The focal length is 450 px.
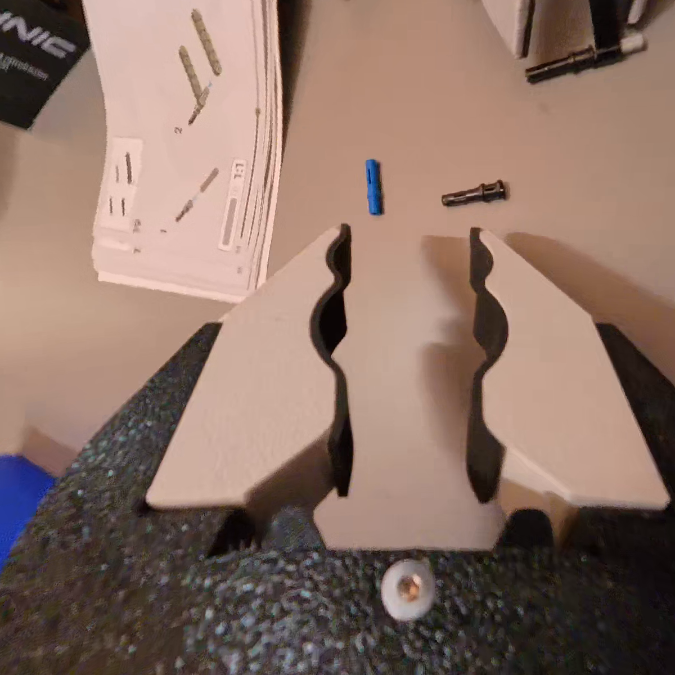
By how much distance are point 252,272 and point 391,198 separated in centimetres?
8.1

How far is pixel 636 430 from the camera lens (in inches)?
2.69

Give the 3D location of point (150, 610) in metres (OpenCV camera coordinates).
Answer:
(-0.019, 0.028, 0.057)

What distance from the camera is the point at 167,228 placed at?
25.9cm

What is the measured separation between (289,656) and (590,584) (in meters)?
0.033

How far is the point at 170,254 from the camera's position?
0.258 meters

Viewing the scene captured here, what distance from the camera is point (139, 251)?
0.893 feet

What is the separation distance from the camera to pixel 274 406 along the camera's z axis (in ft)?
0.266

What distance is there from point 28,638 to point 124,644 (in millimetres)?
13

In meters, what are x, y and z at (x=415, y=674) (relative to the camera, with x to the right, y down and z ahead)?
(0.008, 0.032, 0.048)

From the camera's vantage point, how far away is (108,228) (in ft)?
0.941

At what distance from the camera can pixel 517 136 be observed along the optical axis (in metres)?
0.155

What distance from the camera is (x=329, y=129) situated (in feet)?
0.663

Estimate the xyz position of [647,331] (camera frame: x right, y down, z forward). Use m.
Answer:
(0.102, -0.002, 0.135)

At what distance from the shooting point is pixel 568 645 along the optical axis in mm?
47
